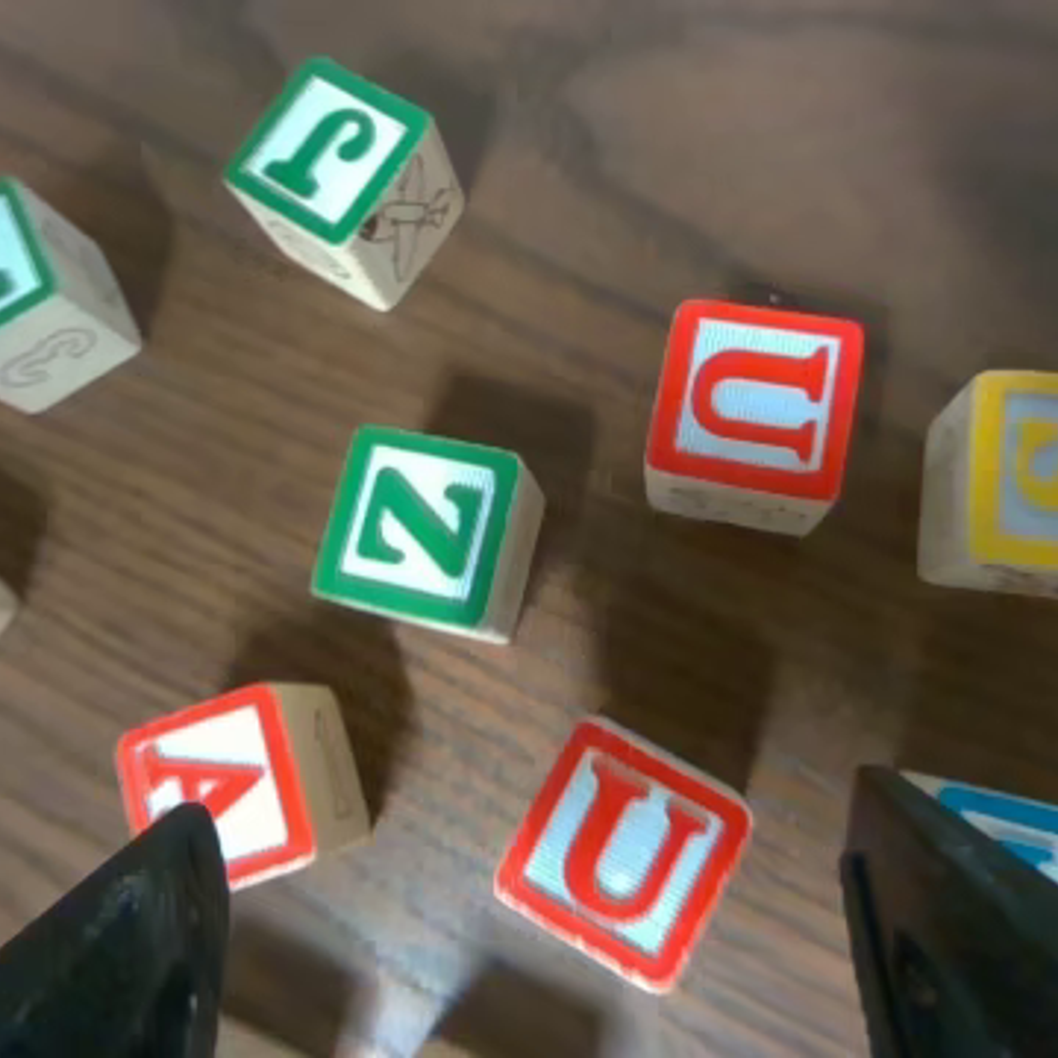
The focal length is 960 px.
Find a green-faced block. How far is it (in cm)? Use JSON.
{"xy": [436, 518], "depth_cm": 15.6}
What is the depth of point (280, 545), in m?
0.192
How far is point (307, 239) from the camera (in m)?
0.176
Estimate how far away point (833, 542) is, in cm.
17.4
